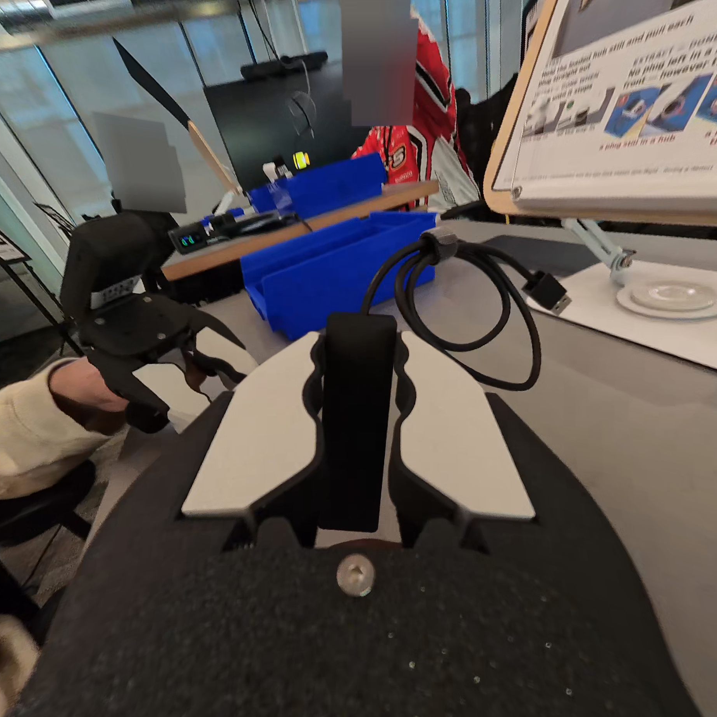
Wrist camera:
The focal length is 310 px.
How far is the grey strap near x=443, y=239 located from the blue bin near x=310, y=269?
30.0 centimetres
Looking at this photo, what's the depth of the grey strap near x=443, y=239?
14.0 centimetres
I'm checking: the blue bin near x=310, y=269 further than 80 centimetres from the camera? Yes or no?
no
Guess how far the black hub near x=356, y=410 is from the lens.
13.8 centimetres
